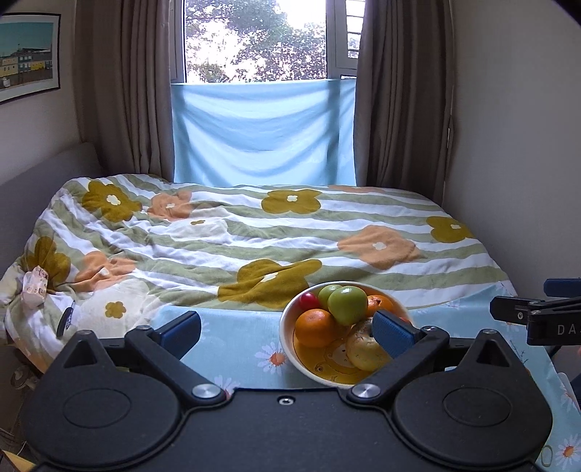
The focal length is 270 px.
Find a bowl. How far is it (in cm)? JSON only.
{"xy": [327, 366], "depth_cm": 34.7}
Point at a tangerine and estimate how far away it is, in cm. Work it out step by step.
Location: (317, 328)
Opposite edges: (299, 316), (332, 341)
Apparent span = sqrt((332 - 299)^2 + (341 - 316)^2) = 41 px
Physical span: about 5.8 cm
Distance = focal length * physical span / apparent span = 270 * 5.8 / 41 = 38.2 cm
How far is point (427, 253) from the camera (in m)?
0.878
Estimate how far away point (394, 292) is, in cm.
73.5
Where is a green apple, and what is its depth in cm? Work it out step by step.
Location: (348, 302)
Opposite edges: (340, 287), (356, 322)
Apparent span = sqrt((356 - 340)^2 + (322 - 287)^2) = 38 px
Physical span: about 5.2 cm
Distance = focal length * physical span / apparent span = 270 * 5.2 / 38 = 36.9 cm
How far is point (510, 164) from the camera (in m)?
0.798
